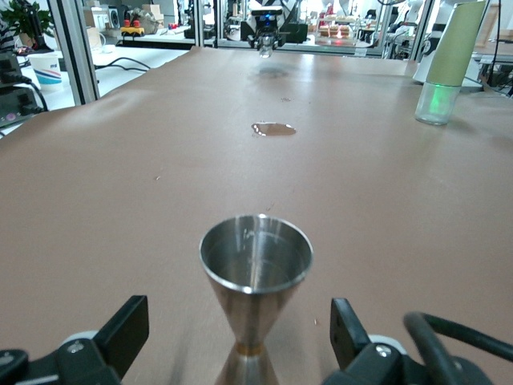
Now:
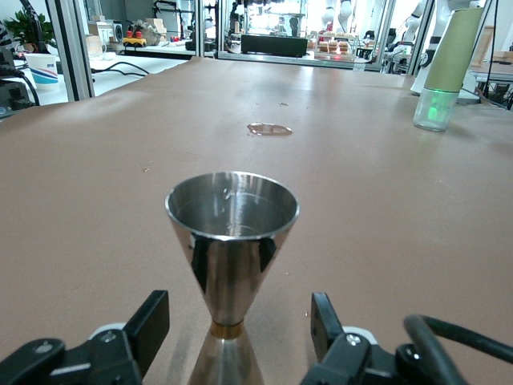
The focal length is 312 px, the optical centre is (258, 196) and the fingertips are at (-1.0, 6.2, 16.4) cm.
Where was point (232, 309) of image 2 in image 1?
[255, 335]
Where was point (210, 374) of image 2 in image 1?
[233, 384]
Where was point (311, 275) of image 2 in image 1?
[319, 283]
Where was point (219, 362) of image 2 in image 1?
[242, 377]
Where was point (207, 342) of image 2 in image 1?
[230, 358]
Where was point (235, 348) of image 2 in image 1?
[256, 364]
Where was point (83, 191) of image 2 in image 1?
[99, 203]
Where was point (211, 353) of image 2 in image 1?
[234, 367]
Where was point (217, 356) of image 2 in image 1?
[240, 371]
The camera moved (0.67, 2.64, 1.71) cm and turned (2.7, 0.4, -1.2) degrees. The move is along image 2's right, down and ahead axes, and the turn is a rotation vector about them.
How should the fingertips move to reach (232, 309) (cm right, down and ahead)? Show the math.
Same point in image 1: (255, 335)
Lens distortion: small
Without the rotation = (255, 335) rotated by (-2.7, -0.4, 1.2) degrees = (250, 353)
Shift in y = 353 - 309 = 44 px
Pixels from centre = 353 - 196 = 157 px
Depth = (focal length × move down - pixels from centre × move ahead) / shift = (312 × 2.64 - 157 × 1.71) / 44 = (823.68 - 268.47) / 44 = 555.21 / 44 = 12.6 cm
Right of the camera = (x - centre x) × depth / focal length = (232 - 258) × 12.6 / 312 = -1.0 cm
Down from the camera = (y - centre y) × depth / focal length = (309 - 196) × 12.6 / 312 = 4.6 cm
From the fingertips = (right, down, depth) - fingertips = (-1.0, 4.6, 12.6) - (-1.0, 6.2, 16.4) = (0.0, -1.6, -3.8) cm
Would the fingertips close on that exact spot? no
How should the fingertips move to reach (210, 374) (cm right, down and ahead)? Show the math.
Same point in image 1: (233, 384)
Lens distortion: small
Without the rotation = (233, 384) rotated by (-2.7, -0.4, 1.2) degrees = (226, 404)
Shift in y = 404 - 374 = 30 px
Pixels from centre = 404 - 196 = 208 px
Depth = (focal length × move down - pixels from centre × move ahead) / shift = (312 × 2.64 - 208 × 1.71) / 30 = (823.68 - 355.68) / 30 = 468 / 30 = 15.6 cm
Right of the camera = (x - centre x) × depth / focal length = (210 - 258) × 15.6 / 312 = -2.4 cm
Down from the camera = (y - centre y) × depth / focal length = (374 - 196) × 15.6 / 312 = 8.9 cm
From the fingertips = (right, down, depth) - fingertips = (-2.4, 8.9, 15.6) - (-1.0, 6.2, 16.4) = (-1.4, 2.7, -0.8) cm
Would the fingertips close on that exact spot? no
